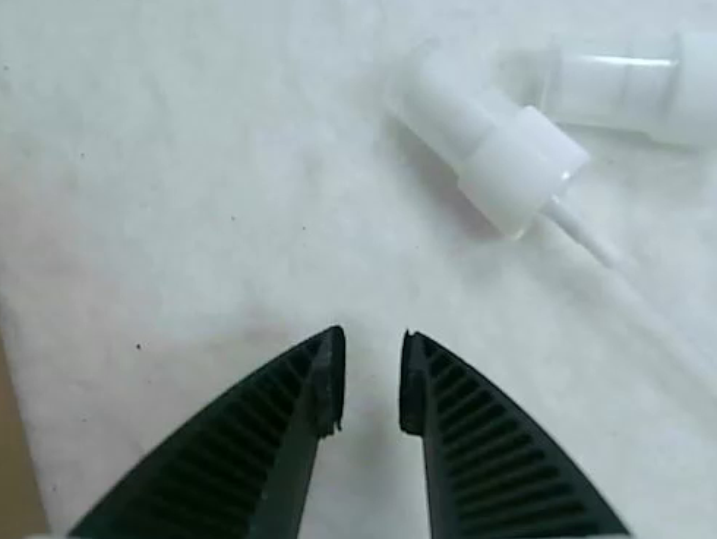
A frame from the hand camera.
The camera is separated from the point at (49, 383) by 6.1in.
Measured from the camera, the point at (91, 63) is 6.8in away.
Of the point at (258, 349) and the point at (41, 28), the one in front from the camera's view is the point at (258, 349).
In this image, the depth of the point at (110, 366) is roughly 6.1in.
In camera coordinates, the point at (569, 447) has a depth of 5.4in.
